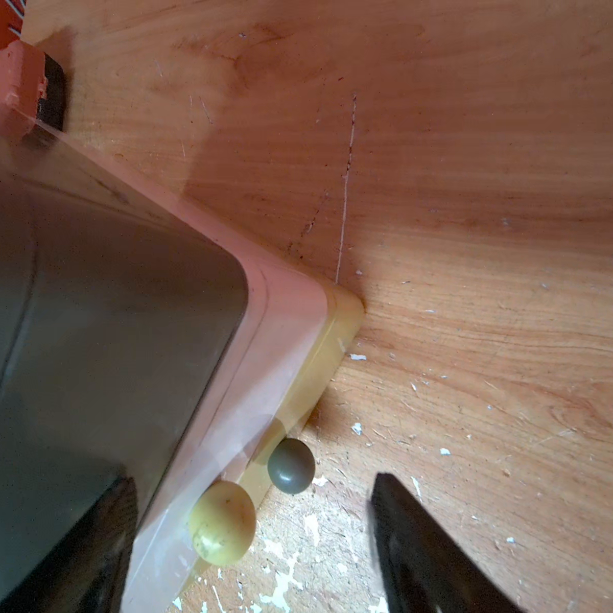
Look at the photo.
To center on the round knob seen at (291, 458), the arm must translate right.
Measured along the approach axis, the fingertips are short of the round knob seen at (291, 458) by 3 inches.
